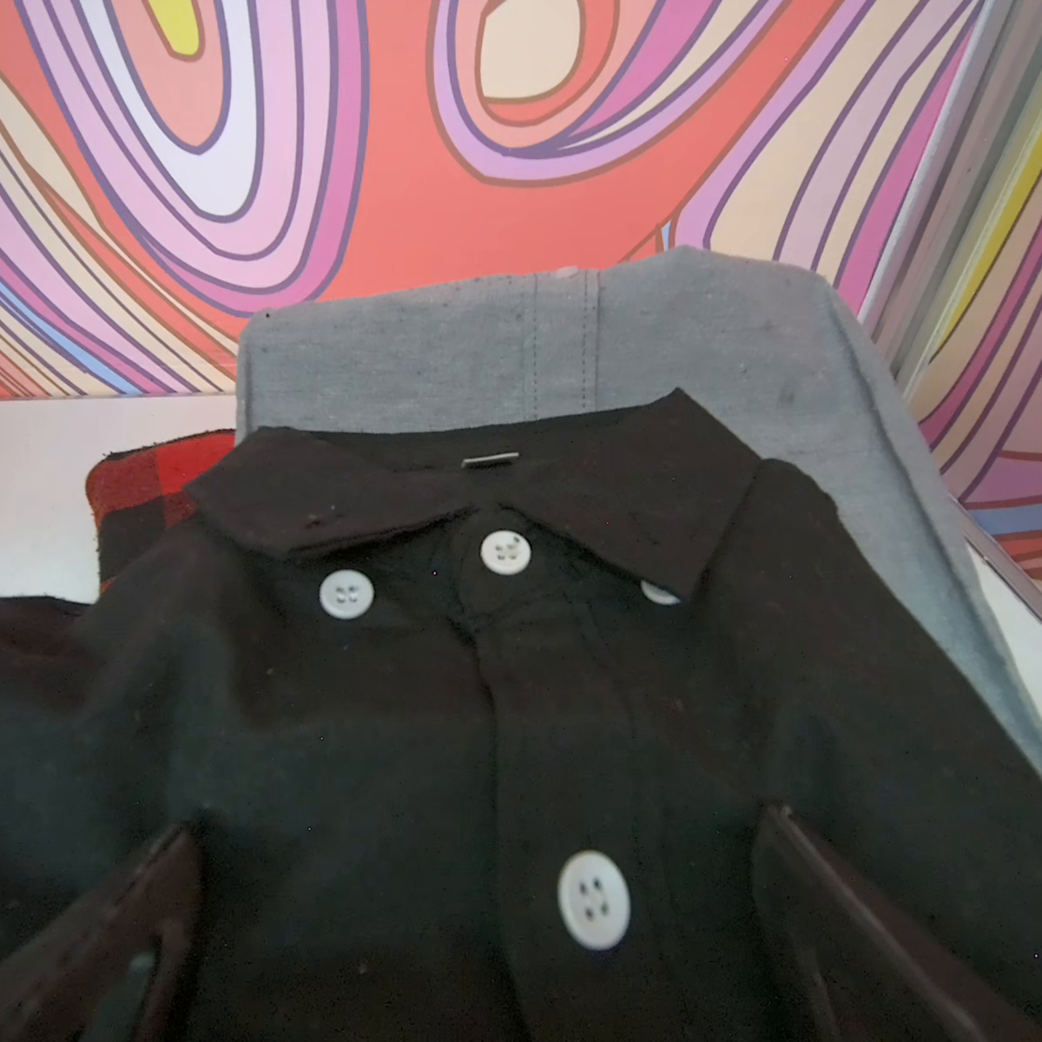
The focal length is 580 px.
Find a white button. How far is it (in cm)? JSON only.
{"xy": [594, 899], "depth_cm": 9.1}
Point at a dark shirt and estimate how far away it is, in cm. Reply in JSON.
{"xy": [692, 670], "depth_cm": 12.5}
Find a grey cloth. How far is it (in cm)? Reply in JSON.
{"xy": [507, 349], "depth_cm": 23.0}
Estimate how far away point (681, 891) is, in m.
0.09
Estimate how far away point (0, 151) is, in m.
0.35
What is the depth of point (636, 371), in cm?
22.8
